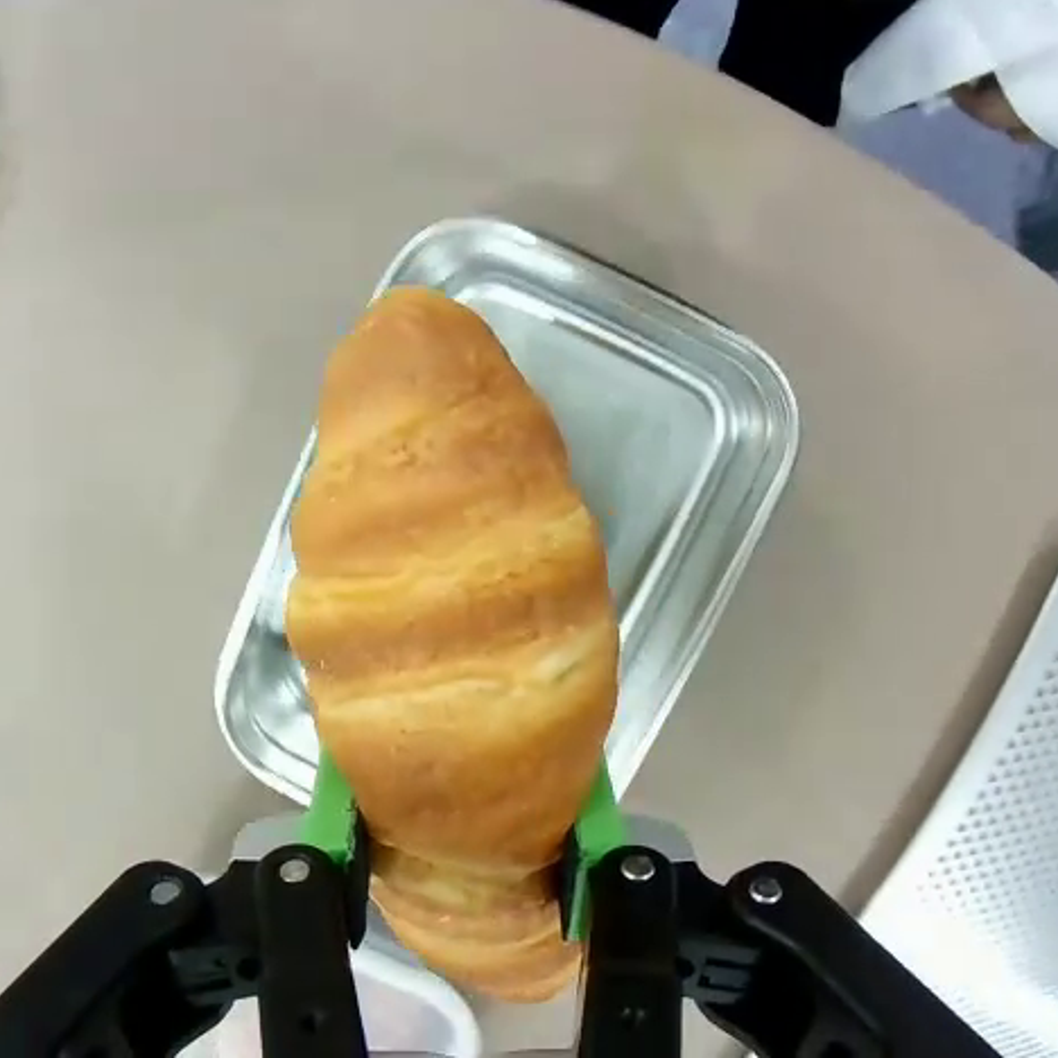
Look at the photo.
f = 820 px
nearer the camera, the golden croissant-shaped bread at (455,631) or the empty metal airtight container at (690,403)	The golden croissant-shaped bread
the golden croissant-shaped bread at (455,631) breadth	4.9 centimetres
